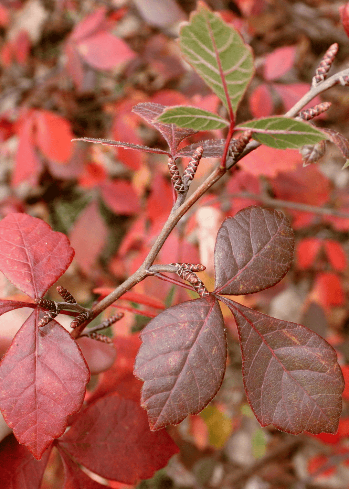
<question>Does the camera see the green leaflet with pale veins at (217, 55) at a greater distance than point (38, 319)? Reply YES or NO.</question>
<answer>NO</answer>
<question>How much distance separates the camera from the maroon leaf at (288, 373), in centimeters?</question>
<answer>~11.1 cm</answer>
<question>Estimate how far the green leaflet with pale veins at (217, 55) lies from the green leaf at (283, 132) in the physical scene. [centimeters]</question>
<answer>~2.1 cm</answer>
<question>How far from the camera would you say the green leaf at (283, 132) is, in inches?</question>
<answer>~3.8 in</answer>
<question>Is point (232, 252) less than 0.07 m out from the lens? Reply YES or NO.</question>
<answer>NO</answer>
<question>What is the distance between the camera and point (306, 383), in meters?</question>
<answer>~0.110 m</answer>
